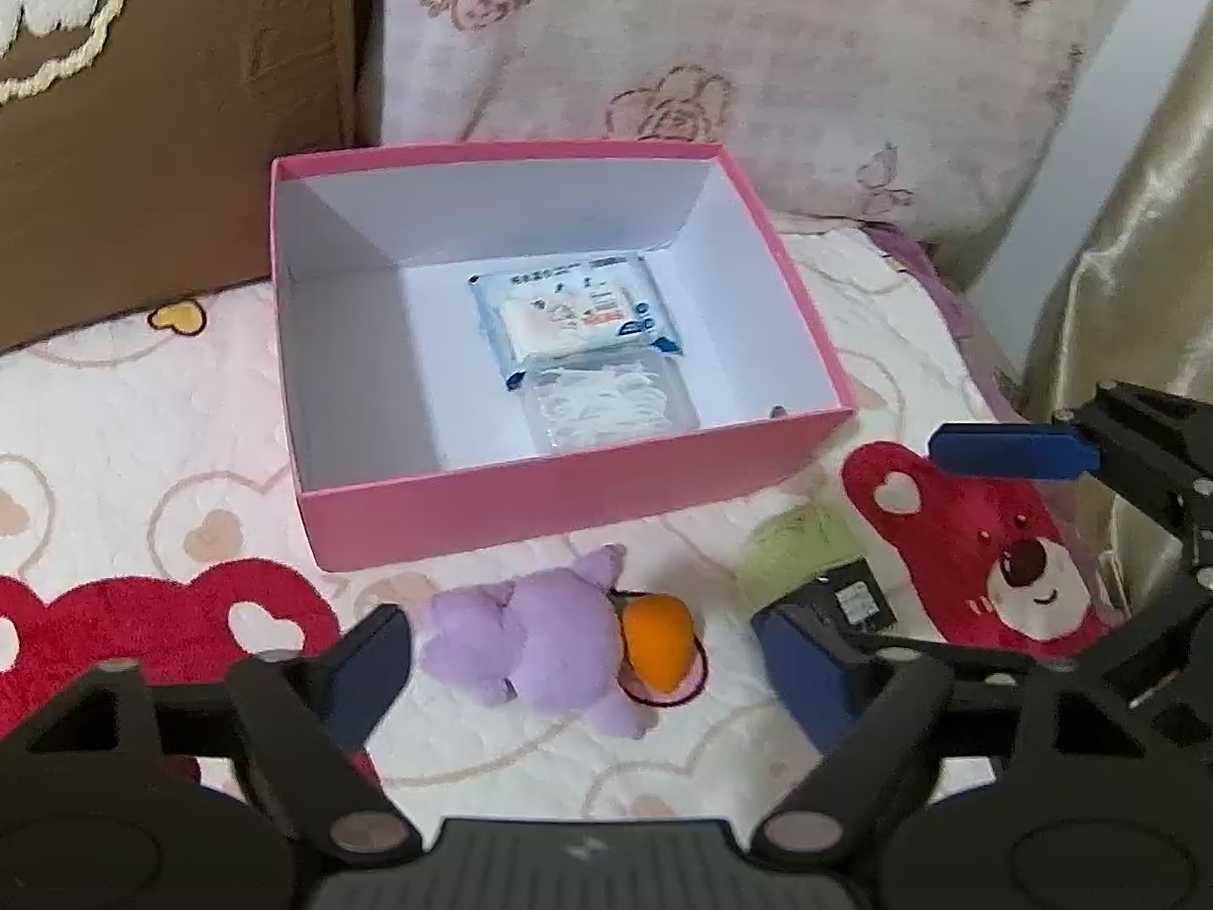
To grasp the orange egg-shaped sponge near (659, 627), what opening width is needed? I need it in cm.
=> 3.6 centimetres
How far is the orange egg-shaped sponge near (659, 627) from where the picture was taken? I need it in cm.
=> 37.2 centimetres
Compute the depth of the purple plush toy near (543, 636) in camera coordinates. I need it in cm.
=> 35.2 centimetres
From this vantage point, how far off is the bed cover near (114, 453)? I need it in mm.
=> 366 millimetres
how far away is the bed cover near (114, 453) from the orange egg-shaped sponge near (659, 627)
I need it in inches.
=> 12.7 inches
